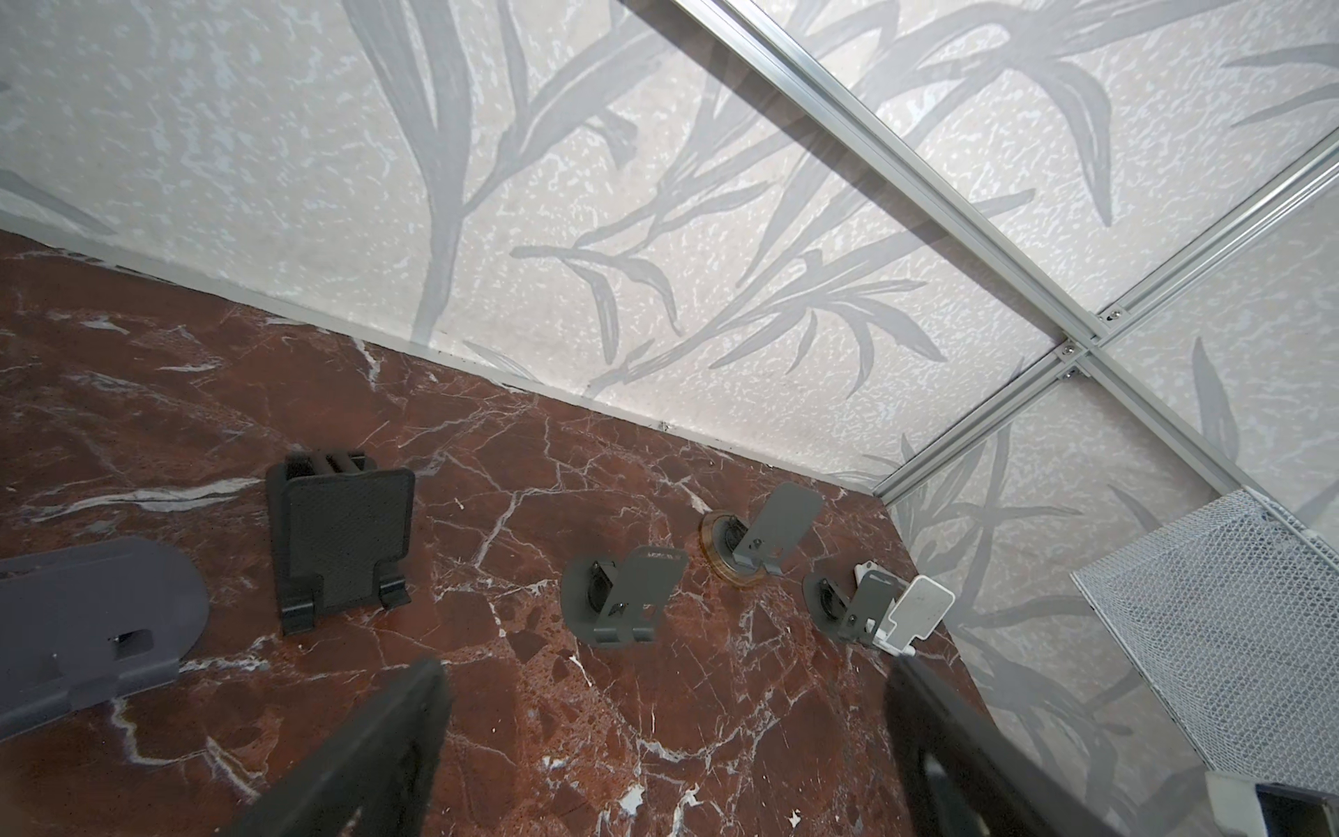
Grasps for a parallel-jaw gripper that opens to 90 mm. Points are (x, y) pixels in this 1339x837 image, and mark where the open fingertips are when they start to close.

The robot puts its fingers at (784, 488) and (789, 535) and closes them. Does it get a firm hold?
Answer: Yes

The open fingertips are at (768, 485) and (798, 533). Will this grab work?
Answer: Yes

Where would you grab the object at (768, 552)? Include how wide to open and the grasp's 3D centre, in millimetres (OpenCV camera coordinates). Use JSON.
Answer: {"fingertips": [[774, 483], [817, 550]], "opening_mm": 78, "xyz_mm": [136, 98, 500]}

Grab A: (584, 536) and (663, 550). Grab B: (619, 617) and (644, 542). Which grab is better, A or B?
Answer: B

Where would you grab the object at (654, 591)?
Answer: [[600, 574], [681, 590]]

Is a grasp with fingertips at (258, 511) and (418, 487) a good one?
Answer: Yes

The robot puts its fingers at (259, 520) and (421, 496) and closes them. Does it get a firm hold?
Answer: Yes

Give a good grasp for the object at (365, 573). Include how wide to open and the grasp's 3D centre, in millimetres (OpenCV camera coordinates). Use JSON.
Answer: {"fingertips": [[262, 514], [418, 493]], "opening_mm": 83, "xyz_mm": [-204, 51, 300]}

